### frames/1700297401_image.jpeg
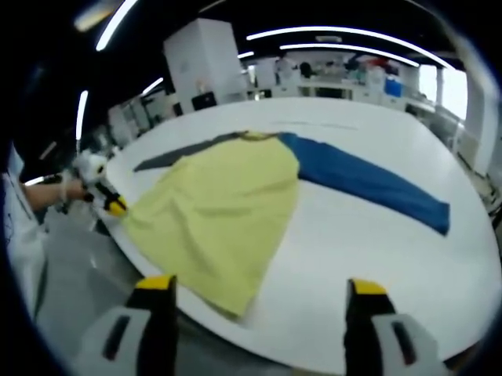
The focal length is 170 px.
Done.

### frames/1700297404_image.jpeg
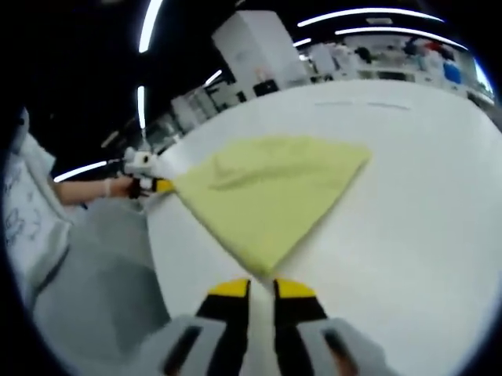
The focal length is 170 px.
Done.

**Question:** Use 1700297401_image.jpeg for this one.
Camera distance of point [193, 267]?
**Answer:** The z-distance from the camera to point [193, 267] is 7.2 inches.

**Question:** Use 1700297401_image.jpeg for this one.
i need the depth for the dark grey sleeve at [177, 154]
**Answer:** Measured from the camera, the dark grey sleeve at [177, 154] is 19.5 inches away.

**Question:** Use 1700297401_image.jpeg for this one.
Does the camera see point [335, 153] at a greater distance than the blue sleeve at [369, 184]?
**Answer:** yes

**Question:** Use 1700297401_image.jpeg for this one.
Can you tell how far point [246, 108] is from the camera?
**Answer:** The distance between the camera and point [246, 108] comes out to 33.4 inches.

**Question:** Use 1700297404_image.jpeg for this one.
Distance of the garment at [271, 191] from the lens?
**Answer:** Relative to the camera, the garment at [271, 191] sits at a depth of 7.8 inches.

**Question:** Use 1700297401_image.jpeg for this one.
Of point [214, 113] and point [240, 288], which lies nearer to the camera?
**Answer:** When point [214, 113] and point [240, 288] are compared by distance to the camera, the closer is point [240, 288].

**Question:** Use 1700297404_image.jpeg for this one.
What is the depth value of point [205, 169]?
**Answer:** Point [205, 169] sits 14.6 inches from the camera.

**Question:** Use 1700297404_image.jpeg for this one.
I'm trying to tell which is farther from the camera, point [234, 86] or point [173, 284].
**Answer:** Looking at point [234, 86] and point [173, 284], the one further back is point [234, 86].

